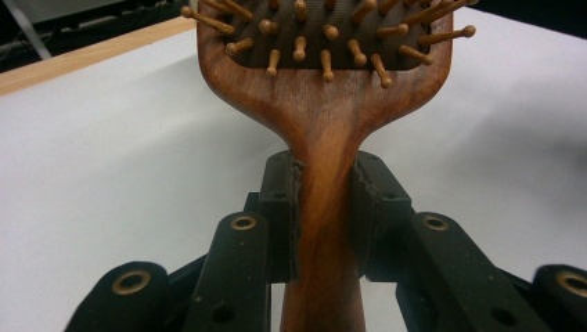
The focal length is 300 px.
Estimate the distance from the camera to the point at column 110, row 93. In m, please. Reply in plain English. About 0.304 m from the camera.
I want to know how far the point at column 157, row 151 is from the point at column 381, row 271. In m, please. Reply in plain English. Straight line: 0.225 m.
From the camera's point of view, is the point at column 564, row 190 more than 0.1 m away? Yes.
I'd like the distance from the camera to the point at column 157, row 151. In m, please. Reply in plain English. Maybe 0.250 m.
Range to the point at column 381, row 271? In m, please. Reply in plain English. Approximately 0.075 m.
